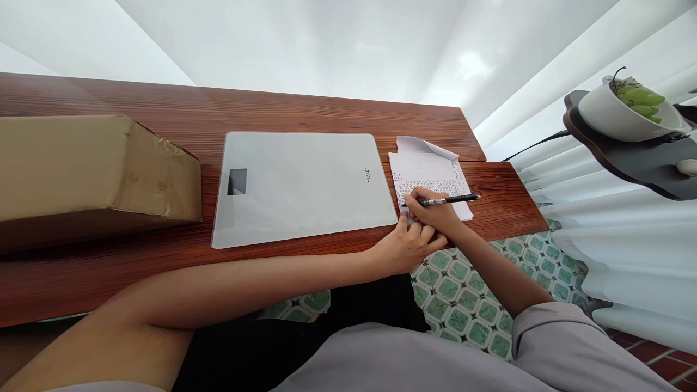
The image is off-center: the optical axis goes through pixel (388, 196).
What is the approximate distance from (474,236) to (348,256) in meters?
0.21

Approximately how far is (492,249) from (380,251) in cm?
19.0

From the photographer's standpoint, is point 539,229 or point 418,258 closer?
point 418,258

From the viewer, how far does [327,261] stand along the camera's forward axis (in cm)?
22.5

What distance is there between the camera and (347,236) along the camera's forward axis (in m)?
0.28

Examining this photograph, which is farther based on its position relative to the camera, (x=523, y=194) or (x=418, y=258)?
(x=523, y=194)

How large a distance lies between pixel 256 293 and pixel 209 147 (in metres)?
0.33

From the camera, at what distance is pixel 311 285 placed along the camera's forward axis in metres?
0.21

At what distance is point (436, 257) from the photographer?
815mm

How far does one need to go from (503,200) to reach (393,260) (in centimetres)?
31.8

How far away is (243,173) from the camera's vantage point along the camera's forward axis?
0.28 meters

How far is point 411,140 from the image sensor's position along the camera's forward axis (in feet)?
1.31

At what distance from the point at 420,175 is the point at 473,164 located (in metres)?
0.17

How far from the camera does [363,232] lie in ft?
0.96

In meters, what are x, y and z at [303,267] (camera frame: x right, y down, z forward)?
(-0.105, 0.116, 0.212)

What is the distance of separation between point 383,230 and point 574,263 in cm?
136.2

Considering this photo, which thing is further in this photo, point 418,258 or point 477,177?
point 477,177

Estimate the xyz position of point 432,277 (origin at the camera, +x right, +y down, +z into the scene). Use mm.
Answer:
(197, 485, 773)

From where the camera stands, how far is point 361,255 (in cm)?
24.4

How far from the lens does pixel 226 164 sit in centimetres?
27.9

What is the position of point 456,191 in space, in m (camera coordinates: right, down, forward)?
(0.148, -0.013, 0.378)
